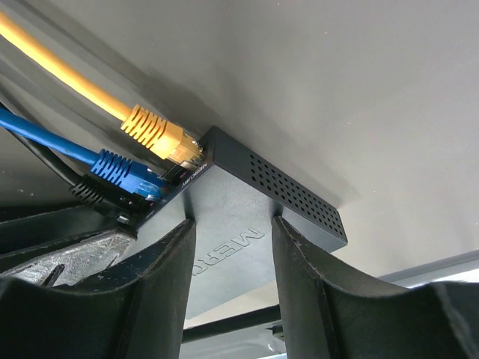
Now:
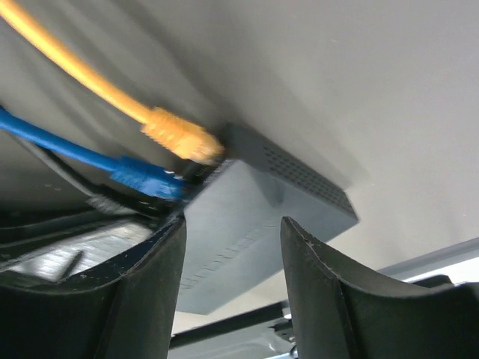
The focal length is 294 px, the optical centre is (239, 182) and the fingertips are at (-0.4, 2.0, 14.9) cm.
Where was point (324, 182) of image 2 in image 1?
[313, 197]
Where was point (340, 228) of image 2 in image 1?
[331, 248]
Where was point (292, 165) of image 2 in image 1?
[279, 177]
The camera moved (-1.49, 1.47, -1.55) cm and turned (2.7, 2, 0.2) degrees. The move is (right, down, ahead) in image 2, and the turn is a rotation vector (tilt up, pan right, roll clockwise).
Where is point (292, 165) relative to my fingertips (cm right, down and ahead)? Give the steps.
Same point in image 1: (279, 177)
Lens distortion: small
Without the rotation = (279, 177) rotated by (-2.7, -2, -0.2) degrees = (269, 191)
Disparity in y = 191 - 165 = 26 px
Pixels from centre = 191 - 182 = 9 px
Depth = (focal length * move down - pixels from centre * move ahead) / disparity = (294 * 1.47 - 9 * (-1.55)) / 26 = (432.18 - (-13.95)) / 26 = 446.13 / 26 = 17.2 cm
Right of the camera = (x - centre x) * depth / focal length = (292 - 239) * 17.2 / 294 = 3.1 cm
Down from the camera = (y - centre y) * depth / focal length = (165 - 182) * 17.2 / 294 = -1.0 cm
From the fingertips = (right, down, depth) - fingertips = (3.1, -1.0, 17.2) - (-0.4, 2.0, 14.9) = (3.5, -3.0, 2.3) cm
Between the fingers? no
